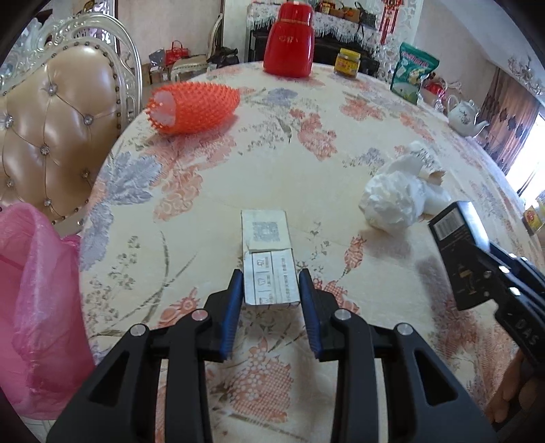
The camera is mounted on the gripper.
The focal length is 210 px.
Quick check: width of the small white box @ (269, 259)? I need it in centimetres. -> 3.0
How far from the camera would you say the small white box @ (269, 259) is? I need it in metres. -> 0.122
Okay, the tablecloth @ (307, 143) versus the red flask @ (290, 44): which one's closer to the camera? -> tablecloth
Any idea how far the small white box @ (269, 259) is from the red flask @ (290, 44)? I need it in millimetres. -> 554
